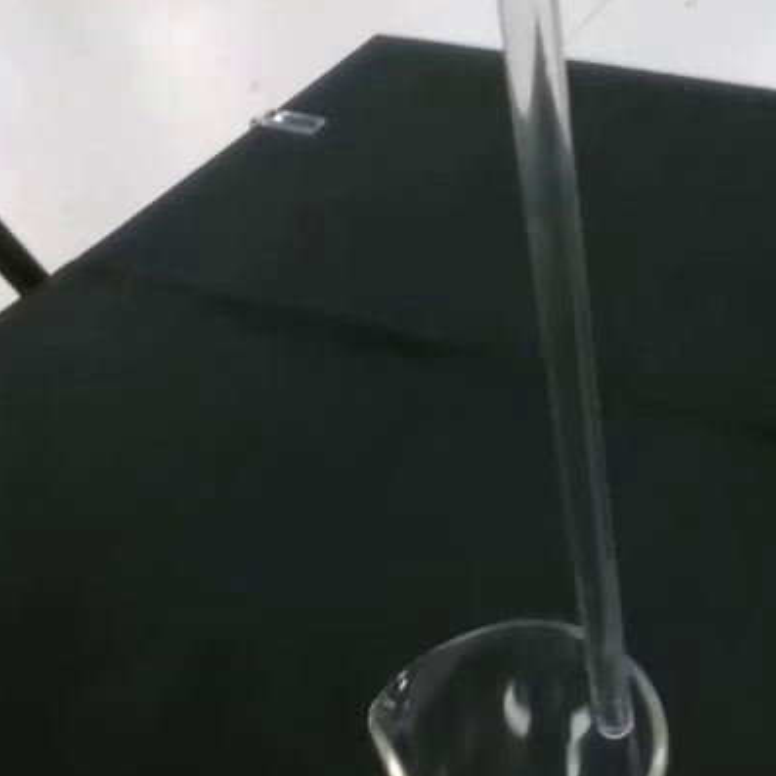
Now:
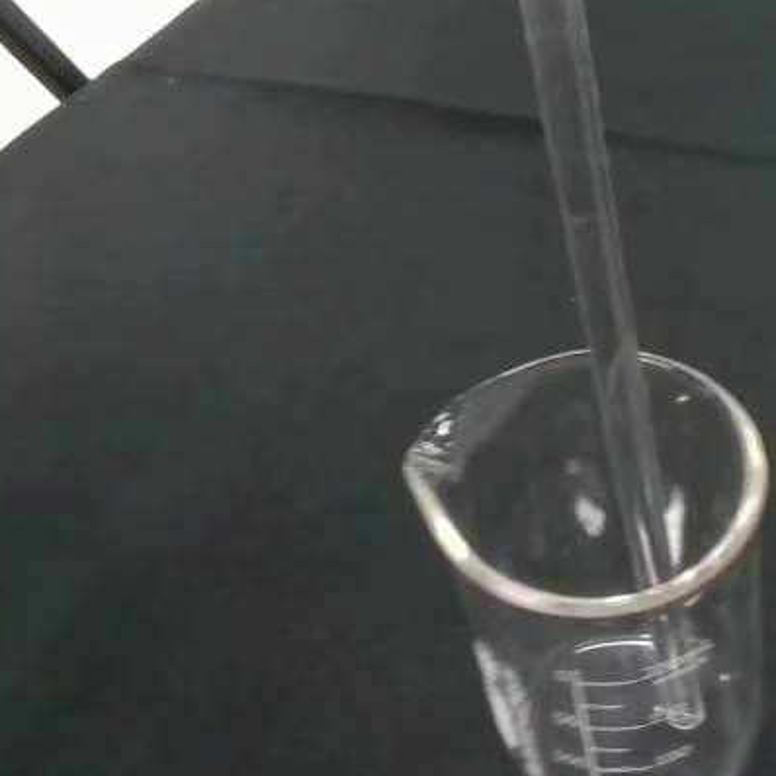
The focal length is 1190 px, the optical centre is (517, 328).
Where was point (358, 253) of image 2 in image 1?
[302, 470]
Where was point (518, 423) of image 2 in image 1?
[463, 682]
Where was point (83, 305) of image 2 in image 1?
[41, 509]
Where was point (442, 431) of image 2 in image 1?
[401, 688]
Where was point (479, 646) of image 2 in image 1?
out of view
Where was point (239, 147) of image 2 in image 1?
[192, 356]
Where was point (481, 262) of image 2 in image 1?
[414, 486]
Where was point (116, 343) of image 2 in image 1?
[73, 548]
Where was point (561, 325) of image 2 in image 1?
[485, 552]
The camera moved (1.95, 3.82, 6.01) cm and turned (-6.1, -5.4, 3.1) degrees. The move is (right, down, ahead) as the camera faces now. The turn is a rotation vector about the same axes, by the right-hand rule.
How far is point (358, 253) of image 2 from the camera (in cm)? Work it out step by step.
Match in image 1: (302, 470)
Lens distortion: small
Without the rotation = (302, 470) rotated by (6.1, 5.4, -3.1) degrees = (422, 350)
Disparity in y = 350 - 253 = 97 px
Pixels from centre = 350 - 328 = 22 px
Depth = (focal length * move down - pixels from centre * move ahead) / disparity = (1190 * 3.82 - 22 * 6.01) / 97 = (4545.8 - 132.22) / 97 = 4413.58 / 97 = 45.5 cm
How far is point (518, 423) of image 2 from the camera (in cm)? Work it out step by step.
Match in image 1: (463, 682)
Lens distortion: small
Without the rotation = (463, 682) rotated by (6.1, 5.4, -3.1) degrees = (591, 547)
Disparity in y = 547 - 423 = 124 px
Pixels from centre = 547 - 328 = 219 px
Depth = (focal length * move down - pixels from centre * move ahead) / disparity = (1190 * 3.82 - 219 * 6.01) / 124 = (4545.8 - 1316.19) / 124 = 3229.61 / 124 = 26.0 cm
